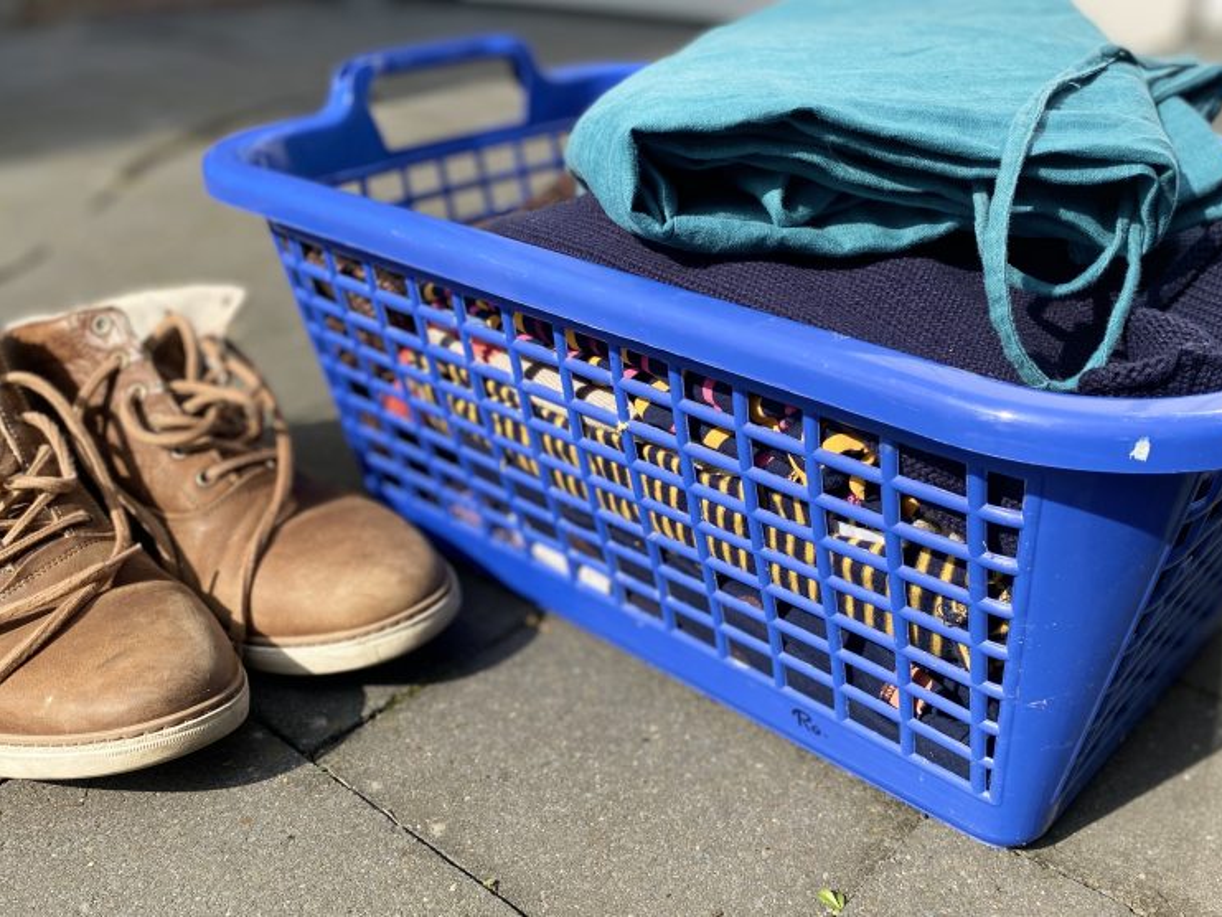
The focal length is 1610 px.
Which one is farther, camera-wise: the navy blue folded clothing at (x=949, y=324) or the brown leather ankle boot at (x=236, y=485)?
(A) the brown leather ankle boot (B) the navy blue folded clothing
A
How wide is the brown leather ankle boot at (x=236, y=485) where the fingers would close on it?
(A) 8.8 centimeters (B) 18.8 centimeters
A
